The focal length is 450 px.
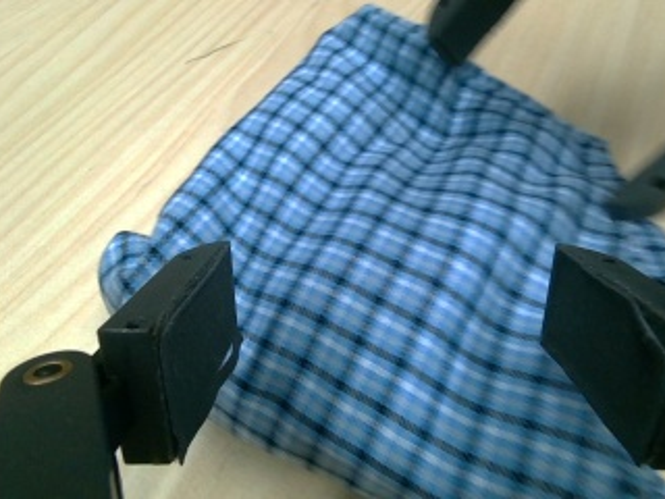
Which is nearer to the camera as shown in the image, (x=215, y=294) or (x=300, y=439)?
(x=215, y=294)

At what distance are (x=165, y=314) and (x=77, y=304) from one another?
10.5cm

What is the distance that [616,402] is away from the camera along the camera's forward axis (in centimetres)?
6.7

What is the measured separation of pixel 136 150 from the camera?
0.637 ft

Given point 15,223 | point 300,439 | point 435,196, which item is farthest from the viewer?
point 15,223

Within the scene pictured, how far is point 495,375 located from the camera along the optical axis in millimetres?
121

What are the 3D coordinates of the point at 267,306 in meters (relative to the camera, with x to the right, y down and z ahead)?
(-0.018, 0.016, 0.126)

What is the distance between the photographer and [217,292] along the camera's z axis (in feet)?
0.295

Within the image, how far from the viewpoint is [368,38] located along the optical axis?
0.182 metres

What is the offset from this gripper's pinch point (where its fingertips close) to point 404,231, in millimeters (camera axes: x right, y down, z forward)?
(7, -12, 25)

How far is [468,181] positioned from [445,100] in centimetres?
4.5

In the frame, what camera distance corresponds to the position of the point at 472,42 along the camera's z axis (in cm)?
14.5

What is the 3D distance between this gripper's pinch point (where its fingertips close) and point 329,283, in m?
0.022

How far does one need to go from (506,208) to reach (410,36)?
84mm

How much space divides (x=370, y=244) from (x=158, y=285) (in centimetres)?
6.8

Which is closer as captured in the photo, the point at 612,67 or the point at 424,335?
the point at 424,335

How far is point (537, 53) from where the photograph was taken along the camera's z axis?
24.3 centimetres

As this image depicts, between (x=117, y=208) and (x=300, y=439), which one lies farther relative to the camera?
(x=117, y=208)

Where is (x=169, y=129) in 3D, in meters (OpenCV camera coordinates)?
(-0.072, -0.053, 0.202)

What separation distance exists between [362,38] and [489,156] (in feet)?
0.239

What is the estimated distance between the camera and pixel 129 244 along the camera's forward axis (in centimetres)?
12.6

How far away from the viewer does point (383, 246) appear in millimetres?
133

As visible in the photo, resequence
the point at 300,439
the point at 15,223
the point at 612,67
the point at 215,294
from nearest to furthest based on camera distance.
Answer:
the point at 215,294 → the point at 300,439 → the point at 15,223 → the point at 612,67

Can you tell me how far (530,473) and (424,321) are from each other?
0.046m

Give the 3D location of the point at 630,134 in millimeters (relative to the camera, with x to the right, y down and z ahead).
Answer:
(146, -56, 213)

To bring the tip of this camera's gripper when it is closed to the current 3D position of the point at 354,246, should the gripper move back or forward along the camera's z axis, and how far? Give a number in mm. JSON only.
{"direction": "forward", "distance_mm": 22}

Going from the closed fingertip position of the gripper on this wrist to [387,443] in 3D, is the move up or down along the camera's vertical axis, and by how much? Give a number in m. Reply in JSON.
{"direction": "down", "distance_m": 0.042}
